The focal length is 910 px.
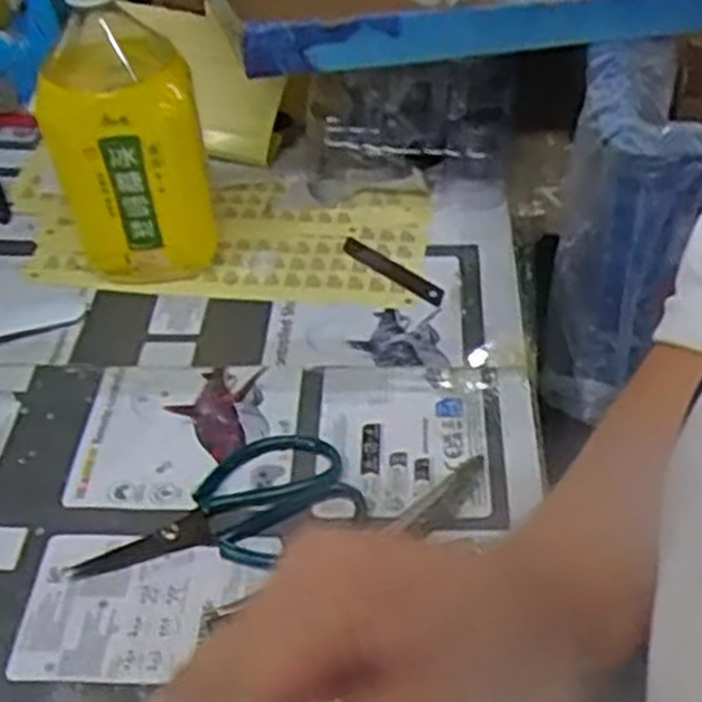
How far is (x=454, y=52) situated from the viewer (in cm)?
66.5

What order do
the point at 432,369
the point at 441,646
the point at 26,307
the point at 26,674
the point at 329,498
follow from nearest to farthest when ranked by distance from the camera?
the point at 441,646 → the point at 26,674 → the point at 329,498 → the point at 432,369 → the point at 26,307

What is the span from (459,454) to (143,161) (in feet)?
0.897

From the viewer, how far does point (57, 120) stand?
1.885 feet

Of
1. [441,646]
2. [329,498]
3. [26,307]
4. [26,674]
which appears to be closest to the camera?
[441,646]

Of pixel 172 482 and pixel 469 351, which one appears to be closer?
pixel 172 482

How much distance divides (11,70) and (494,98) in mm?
430

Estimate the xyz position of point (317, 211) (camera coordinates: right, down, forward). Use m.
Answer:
(-0.025, -0.105, 0.720)

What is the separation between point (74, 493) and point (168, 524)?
0.201 ft

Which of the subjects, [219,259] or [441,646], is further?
[219,259]

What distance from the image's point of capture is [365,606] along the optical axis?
18.1 cm

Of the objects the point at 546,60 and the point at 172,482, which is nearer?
the point at 172,482

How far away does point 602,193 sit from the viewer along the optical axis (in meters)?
0.608

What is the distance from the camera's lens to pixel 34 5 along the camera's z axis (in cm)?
83.3

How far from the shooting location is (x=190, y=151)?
60.5 centimetres

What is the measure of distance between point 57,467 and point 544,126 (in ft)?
1.572

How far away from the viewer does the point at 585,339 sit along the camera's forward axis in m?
0.693

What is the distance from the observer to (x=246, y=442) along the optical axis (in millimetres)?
549

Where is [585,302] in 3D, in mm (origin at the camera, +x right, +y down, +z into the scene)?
(174, -34, 684)

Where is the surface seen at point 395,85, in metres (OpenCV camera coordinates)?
(0.032, -0.188, 0.686)

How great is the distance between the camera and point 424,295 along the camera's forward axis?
25.08 inches

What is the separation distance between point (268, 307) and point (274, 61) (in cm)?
15.6

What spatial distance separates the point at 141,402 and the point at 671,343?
34.8 cm
